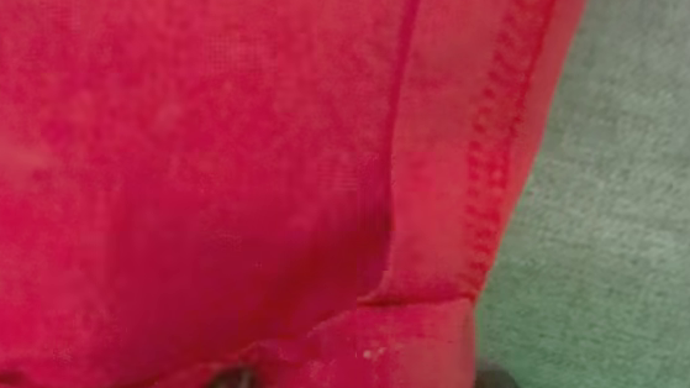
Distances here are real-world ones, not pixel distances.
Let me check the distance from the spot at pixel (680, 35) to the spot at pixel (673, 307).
0.04m
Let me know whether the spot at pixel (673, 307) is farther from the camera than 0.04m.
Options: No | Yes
Yes
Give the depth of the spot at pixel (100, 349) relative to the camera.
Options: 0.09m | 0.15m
0.09m
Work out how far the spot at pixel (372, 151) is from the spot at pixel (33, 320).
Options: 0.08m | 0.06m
0.06m
